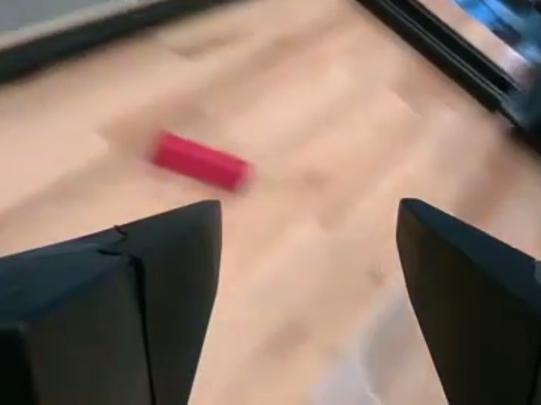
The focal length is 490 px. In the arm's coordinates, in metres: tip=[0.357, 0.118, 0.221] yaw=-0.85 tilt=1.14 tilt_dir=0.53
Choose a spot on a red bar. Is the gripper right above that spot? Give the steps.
Red bar: at (201, 157)
Spot straight below the gripper: below the picture
Gap right in the picture ≈ 0.017 m
Gap up in the picture ≈ 0.180 m
Picture right, in the arm's axes = (cos(yaw), sin(yaw)) = (cos(-0.85), sin(-0.85)) = (0.660, -0.751)
Picture up, in the arm's axes = (-sin(yaw), cos(yaw)) = (0.751, 0.660)
Move = gap right × picture right + gap up × picture up = 0.017 × (0.660, -0.751) + 0.180 × (0.751, 0.660) = (0.146, 0.106) m
Target = tip + move = (0.357, 0.118) + (0.146, 0.106) = (0.503, 0.224) m
Length of the move = √(0.146² + 0.106²) = 0.180 m
Lined up (within 0.02 m)? 0.180 ≥ 0.02, so no
